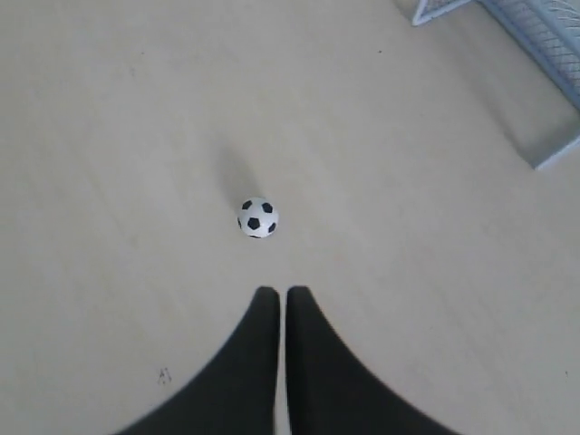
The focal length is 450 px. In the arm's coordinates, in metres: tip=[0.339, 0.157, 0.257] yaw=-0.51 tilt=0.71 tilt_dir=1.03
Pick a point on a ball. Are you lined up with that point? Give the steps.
Ball: at (258, 217)
Where the gripper would land, going straight down: (271, 347)
Gap right in the picture ≈ -0.014 m
Gap up in the picture ≈ 0.101 m
Picture right, in the arm's axes = (cos(yaw), sin(yaw)) = (cos(-0.51), sin(-0.51)) = (0.873, -0.488)
Picture up, in the arm's axes = (-sin(yaw), cos(yaw)) = (0.488, 0.873)
Move = gap right × picture right + gap up × picture up = -0.014 × (0.873, -0.488) + 0.101 × (0.488, 0.873) = (0.037, 0.095) m
New position = tip + move = (0.339, 0.157) + (0.037, 0.095) = (0.376, 0.252) m
Distance to move = √(0.037² + 0.095²) = 0.102 m
Lined up (within 0.02 m)? 0.102 ≥ 0.02, so no
